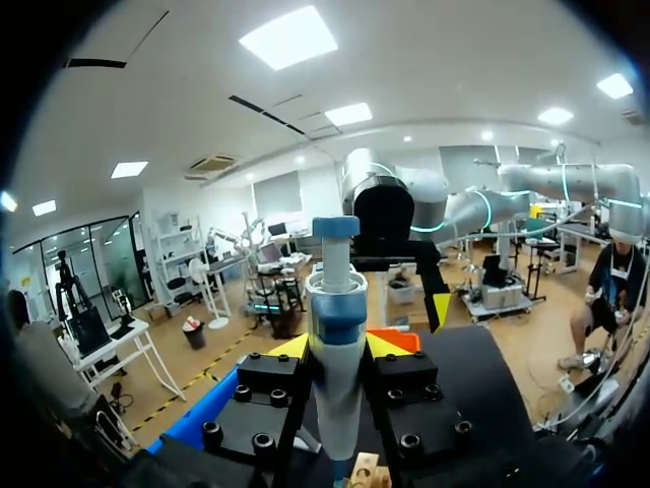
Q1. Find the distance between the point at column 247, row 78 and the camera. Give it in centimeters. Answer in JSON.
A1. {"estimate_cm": 135.2}

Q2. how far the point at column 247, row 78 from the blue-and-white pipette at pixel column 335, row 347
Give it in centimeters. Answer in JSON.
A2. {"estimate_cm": 222.3}

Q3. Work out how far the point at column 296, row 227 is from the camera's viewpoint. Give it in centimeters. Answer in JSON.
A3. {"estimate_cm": 591.0}

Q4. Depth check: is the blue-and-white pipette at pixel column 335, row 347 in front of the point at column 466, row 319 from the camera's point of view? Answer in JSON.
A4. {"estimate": true}

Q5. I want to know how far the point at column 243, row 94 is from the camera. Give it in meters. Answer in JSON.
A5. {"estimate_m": 1.589}

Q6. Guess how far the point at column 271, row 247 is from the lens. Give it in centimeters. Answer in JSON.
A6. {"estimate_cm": 239.6}

